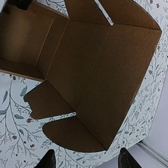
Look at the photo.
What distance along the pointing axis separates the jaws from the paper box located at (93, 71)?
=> 9 cm
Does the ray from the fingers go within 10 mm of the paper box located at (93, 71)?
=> no
